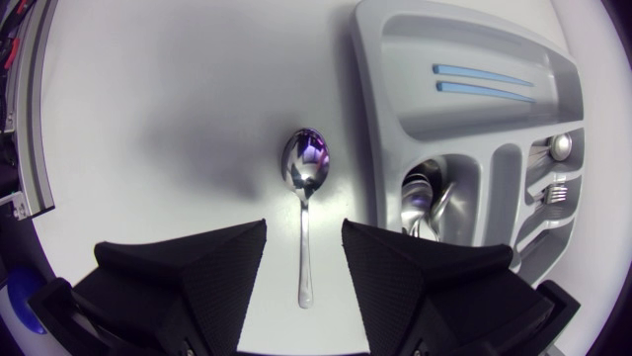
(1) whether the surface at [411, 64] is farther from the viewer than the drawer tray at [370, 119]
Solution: Yes.
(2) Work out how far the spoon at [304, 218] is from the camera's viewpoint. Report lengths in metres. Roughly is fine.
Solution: 0.14
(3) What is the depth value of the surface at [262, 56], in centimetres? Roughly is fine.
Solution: 12
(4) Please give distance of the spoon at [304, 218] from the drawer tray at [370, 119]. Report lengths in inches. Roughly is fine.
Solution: 3
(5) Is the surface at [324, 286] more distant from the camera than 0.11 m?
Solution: Yes.
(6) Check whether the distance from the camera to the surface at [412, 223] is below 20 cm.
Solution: Yes.
